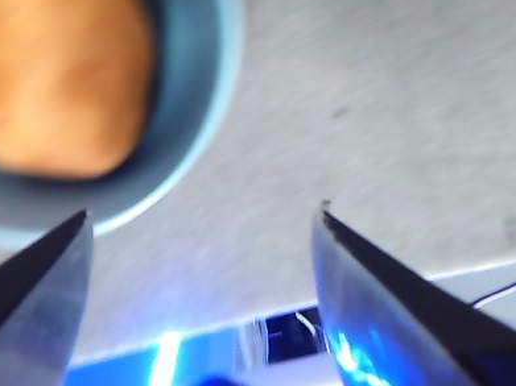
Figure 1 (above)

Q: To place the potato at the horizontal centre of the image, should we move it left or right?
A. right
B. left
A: A
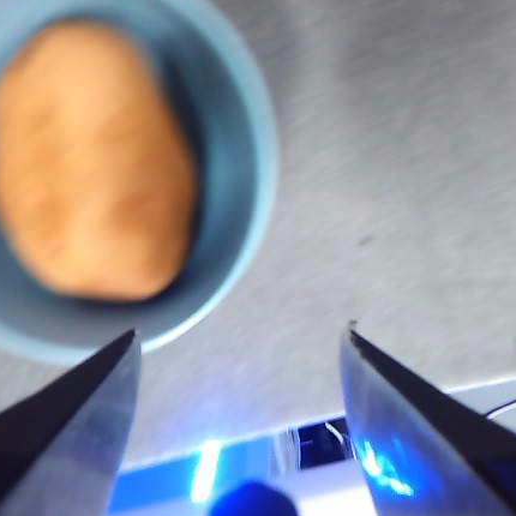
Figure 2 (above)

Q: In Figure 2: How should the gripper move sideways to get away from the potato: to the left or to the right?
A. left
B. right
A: B
